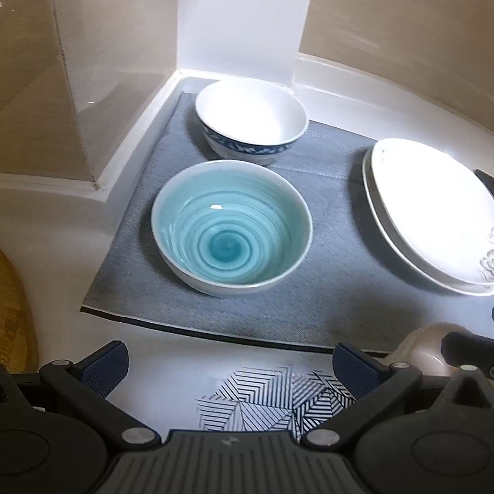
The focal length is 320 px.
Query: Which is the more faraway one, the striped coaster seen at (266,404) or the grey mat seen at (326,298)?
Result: grey mat
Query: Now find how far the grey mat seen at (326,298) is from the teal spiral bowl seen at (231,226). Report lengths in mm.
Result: 109
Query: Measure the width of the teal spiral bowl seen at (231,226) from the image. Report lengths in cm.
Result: 12.9
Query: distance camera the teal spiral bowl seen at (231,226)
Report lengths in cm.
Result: 28.9
